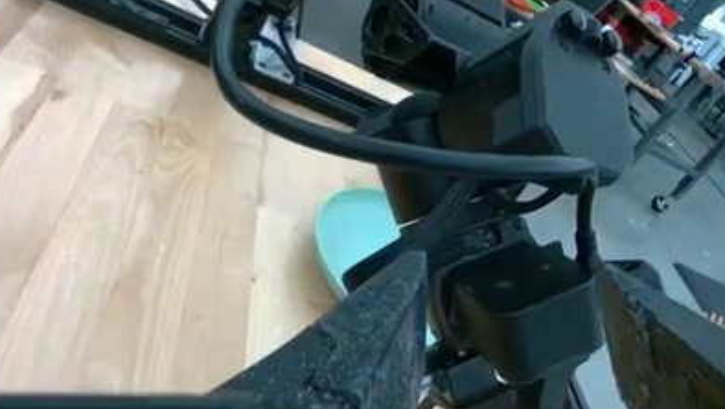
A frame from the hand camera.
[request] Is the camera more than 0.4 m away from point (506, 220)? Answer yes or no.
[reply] no
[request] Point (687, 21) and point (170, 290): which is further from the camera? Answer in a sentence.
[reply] In terms of distance to the camera, between point (687, 21) and point (170, 290) the larger belongs to point (687, 21).
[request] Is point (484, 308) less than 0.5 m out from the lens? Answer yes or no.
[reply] yes
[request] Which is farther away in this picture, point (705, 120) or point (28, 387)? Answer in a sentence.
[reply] Of point (705, 120) and point (28, 387), the one sitting further away is point (705, 120).
